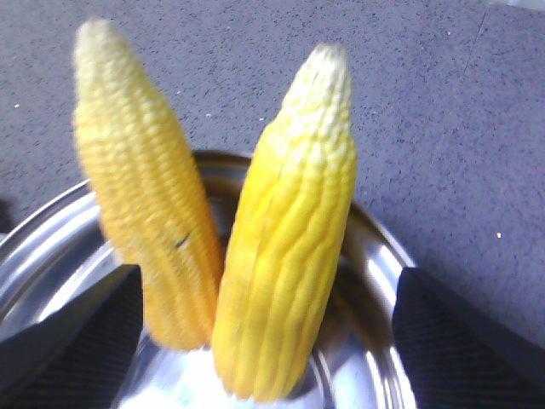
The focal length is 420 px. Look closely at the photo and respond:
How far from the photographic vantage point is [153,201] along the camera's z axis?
0.18 m

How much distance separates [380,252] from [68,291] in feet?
0.57

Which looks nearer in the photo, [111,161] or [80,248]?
[111,161]

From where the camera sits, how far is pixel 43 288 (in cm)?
22.9

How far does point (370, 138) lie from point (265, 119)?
100mm

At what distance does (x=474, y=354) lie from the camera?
0.252 ft

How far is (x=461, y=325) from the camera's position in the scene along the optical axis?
0.285ft

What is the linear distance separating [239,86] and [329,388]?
0.29m

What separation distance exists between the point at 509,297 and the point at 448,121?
0.16 m

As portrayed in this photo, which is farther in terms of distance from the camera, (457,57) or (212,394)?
(457,57)

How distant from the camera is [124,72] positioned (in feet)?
0.52

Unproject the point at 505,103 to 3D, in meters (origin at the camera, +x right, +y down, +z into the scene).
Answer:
(0.201, -0.076, 0.373)

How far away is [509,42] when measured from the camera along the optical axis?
40.4cm

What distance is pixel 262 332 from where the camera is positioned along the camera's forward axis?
0.638 feet

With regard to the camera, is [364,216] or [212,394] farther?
[212,394]

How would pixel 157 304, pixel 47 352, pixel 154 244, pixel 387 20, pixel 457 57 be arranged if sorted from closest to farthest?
pixel 47 352
pixel 154 244
pixel 157 304
pixel 457 57
pixel 387 20

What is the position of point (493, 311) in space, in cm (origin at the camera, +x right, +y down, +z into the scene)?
(15.1, 8.4, 29.5)

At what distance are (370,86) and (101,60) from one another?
0.970ft

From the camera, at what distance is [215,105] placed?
42.0cm

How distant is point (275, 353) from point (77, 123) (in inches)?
5.29

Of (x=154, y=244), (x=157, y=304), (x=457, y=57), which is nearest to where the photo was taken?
(x=154, y=244)

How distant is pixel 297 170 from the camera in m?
0.15

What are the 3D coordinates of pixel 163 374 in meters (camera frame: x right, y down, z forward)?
(-0.072, 0.118, 0.270)
